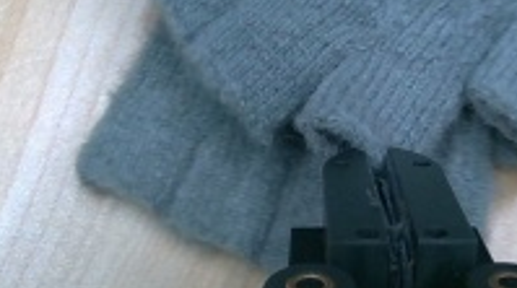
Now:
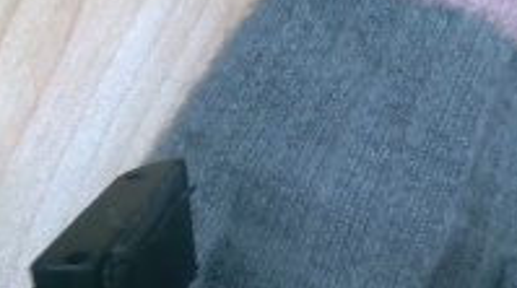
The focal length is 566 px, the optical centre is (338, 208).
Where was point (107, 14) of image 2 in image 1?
out of view
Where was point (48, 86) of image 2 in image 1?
out of view
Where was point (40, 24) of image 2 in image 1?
out of view
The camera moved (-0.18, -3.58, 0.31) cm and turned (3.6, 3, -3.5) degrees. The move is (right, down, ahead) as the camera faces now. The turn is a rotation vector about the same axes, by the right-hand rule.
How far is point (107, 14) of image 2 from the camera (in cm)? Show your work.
Match in image 1: out of view, so can't triangulate
Depth by eye ≈ 14.4 cm
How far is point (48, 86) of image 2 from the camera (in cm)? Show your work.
Match in image 1: out of view, so can't triangulate
Depth by eye ≈ 13.7 cm
